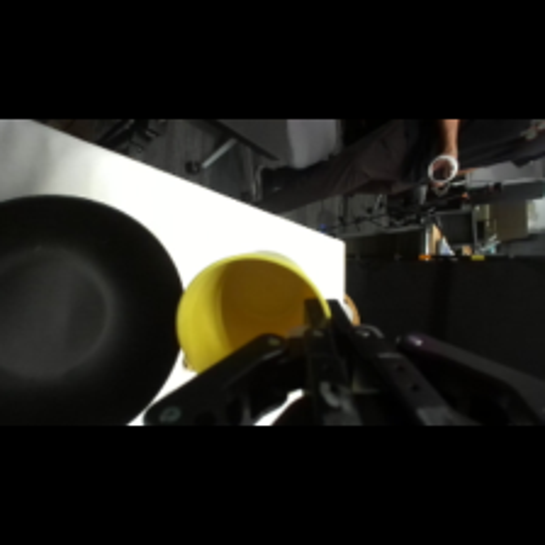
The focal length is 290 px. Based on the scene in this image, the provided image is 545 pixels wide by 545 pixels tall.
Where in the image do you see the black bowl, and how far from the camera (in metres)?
(76, 305), 0.250 metres

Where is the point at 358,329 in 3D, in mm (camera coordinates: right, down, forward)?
(35, 22, 120)

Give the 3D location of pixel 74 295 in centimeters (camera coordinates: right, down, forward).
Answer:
(-16.9, 1.7, 25.0)

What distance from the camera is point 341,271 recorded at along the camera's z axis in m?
0.662

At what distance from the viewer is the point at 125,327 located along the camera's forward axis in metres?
0.273

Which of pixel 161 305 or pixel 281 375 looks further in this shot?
pixel 161 305

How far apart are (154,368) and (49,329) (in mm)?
87

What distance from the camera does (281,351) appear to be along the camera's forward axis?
0.355 ft

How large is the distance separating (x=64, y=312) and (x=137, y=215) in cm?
11.3

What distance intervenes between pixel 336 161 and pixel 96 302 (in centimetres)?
131.8

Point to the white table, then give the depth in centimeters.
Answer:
[232,212], 40.2 centimeters

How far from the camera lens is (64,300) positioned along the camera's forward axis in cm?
24.4

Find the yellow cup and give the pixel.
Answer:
(249, 310)

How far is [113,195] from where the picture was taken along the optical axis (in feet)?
0.922

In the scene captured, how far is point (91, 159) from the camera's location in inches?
10.53

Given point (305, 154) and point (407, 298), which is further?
point (305, 154)

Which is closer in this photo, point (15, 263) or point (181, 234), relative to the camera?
point (15, 263)

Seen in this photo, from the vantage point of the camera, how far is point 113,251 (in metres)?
0.259

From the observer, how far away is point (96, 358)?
25.6 cm
